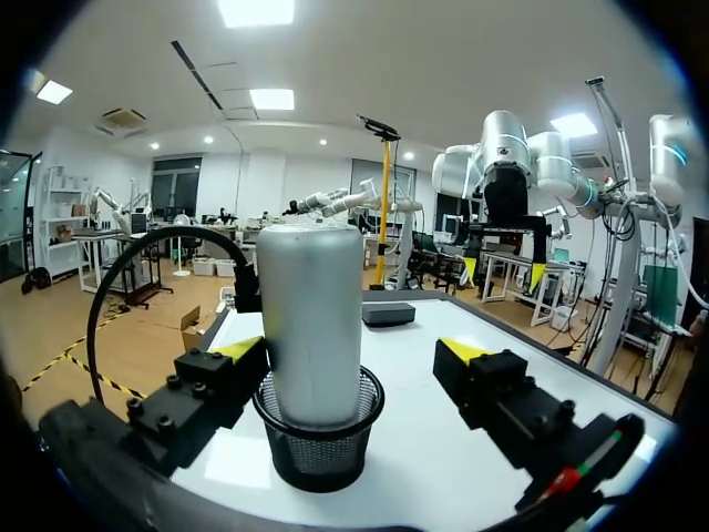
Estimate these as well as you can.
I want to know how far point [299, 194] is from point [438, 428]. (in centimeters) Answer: 521.9
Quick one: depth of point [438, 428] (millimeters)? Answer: 191
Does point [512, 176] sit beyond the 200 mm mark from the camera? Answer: yep
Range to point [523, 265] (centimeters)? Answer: 242.6
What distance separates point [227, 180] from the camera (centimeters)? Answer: 456.0
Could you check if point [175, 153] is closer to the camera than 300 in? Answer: yep
